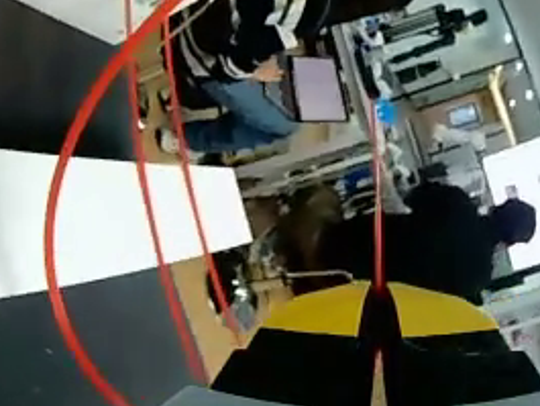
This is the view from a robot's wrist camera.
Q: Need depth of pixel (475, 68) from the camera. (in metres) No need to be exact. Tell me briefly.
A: About 4.9 meters.
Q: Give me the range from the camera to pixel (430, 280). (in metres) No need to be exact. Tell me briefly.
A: Estimated at 1.4 meters.
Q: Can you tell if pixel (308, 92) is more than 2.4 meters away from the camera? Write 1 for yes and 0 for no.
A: 0
